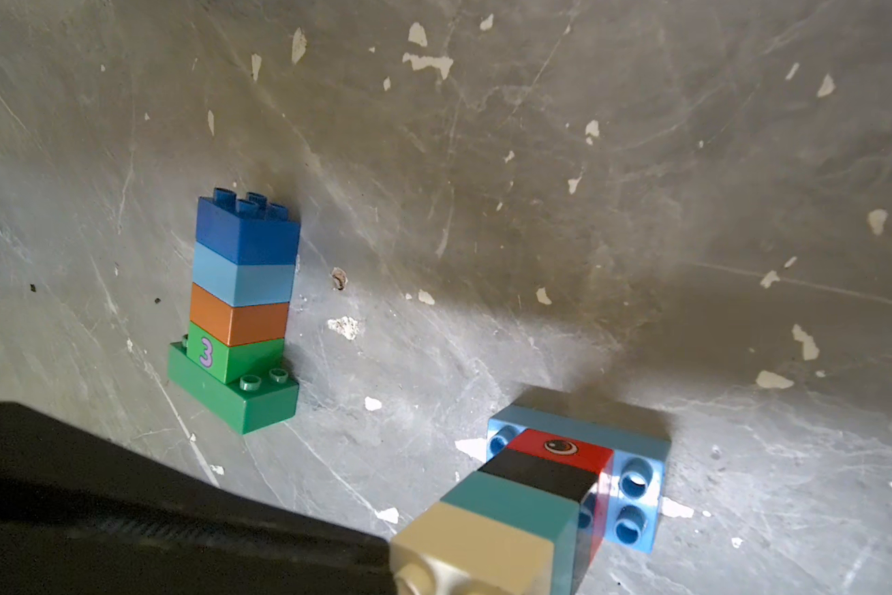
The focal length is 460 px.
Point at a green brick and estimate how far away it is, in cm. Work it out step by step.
Pixel: (251, 409)
Edges: (168, 376), (295, 410)
Span in the image = √((295 − 168)² + (410 − 376)²) = 131 px
Physical span ≈ 6.4 cm
Depth = focal length × physical span ÷ span in the image = 460 × 6.4 ÷ 131 = 22.5 cm
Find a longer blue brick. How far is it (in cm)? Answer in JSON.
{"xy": [246, 285], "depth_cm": 20.1}
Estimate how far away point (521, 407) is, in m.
0.177
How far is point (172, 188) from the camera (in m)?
0.247
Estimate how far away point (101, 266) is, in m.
0.294
